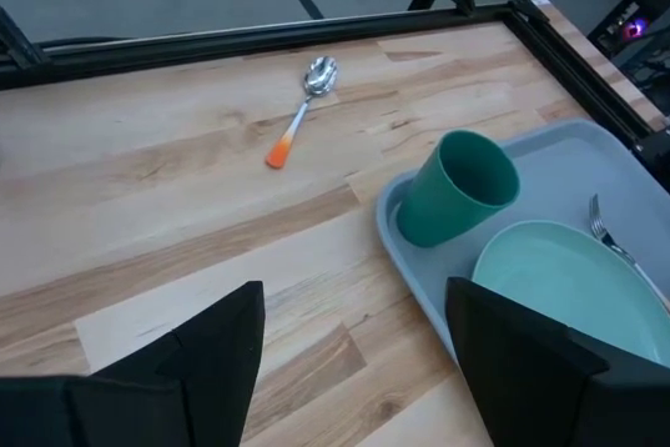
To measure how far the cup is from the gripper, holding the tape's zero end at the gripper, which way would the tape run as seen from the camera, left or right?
Right.
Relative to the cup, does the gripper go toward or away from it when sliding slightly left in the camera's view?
Away from.
